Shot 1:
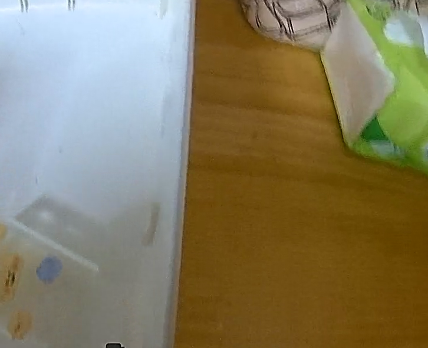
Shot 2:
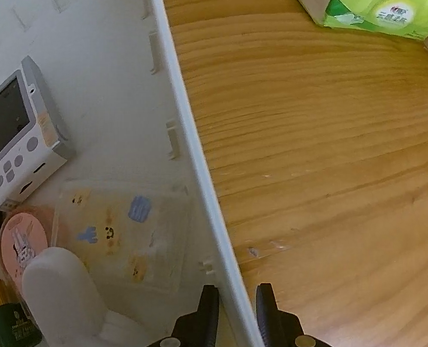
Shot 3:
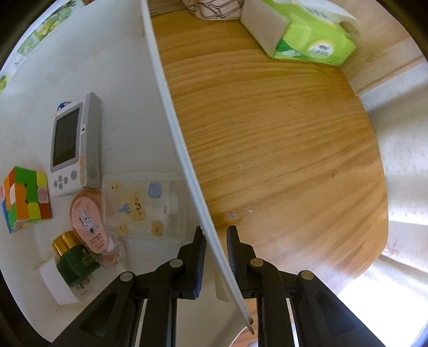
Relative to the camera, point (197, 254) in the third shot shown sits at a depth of 8.9 cm.
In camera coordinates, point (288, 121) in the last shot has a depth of 14.7 cm.
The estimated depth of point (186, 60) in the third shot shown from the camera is 13.9 cm.
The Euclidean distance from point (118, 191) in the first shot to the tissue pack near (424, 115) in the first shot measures 17.2 cm.
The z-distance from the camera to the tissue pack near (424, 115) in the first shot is 18.0 cm.
